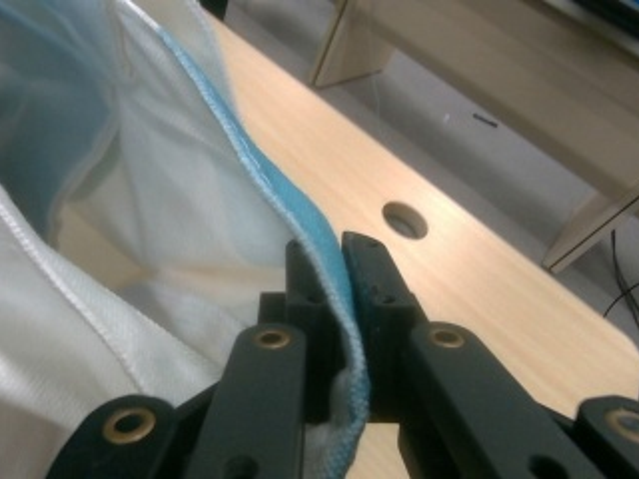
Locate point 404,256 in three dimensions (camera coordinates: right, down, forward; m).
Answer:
(0.077, 0.016, 0.401)

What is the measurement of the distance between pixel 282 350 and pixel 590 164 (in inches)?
68.37

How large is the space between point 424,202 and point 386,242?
9.2cm

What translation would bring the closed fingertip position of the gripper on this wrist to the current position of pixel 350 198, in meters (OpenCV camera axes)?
(0.028, -0.046, 0.314)

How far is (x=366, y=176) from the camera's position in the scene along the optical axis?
46.1 centimetres

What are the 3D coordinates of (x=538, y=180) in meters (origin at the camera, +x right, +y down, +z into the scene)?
(1.112, -0.301, 2.285)

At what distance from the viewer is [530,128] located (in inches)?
62.29

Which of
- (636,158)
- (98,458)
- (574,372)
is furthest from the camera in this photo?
(636,158)

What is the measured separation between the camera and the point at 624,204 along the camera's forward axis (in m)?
1.520

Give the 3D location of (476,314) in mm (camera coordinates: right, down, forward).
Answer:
(136, 65, 388)

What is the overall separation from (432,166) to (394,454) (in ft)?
6.068

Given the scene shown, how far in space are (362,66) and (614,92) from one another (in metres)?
1.174

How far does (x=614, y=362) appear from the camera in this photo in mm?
416

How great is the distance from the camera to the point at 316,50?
7.578 ft

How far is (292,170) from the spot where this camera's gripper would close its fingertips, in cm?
31.8

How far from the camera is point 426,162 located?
201.4 centimetres

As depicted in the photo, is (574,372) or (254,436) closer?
(254,436)

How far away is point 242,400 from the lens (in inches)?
2.23

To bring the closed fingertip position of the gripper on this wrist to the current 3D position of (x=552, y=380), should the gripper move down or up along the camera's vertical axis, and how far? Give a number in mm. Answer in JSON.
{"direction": "down", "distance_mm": 110}

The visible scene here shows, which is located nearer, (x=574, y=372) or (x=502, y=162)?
(x=574, y=372)

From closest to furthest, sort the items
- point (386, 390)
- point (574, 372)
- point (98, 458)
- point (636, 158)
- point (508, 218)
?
1. point (98, 458)
2. point (386, 390)
3. point (574, 372)
4. point (636, 158)
5. point (508, 218)

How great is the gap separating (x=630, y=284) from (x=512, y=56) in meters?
1.085

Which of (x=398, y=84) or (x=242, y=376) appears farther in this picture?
(x=398, y=84)

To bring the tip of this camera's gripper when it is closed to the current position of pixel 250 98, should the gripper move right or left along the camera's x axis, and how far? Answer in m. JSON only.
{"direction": "left", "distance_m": 0.077}

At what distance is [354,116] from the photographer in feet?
6.678

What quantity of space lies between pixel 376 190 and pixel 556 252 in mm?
1634

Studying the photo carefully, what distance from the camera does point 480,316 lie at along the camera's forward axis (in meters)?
0.388
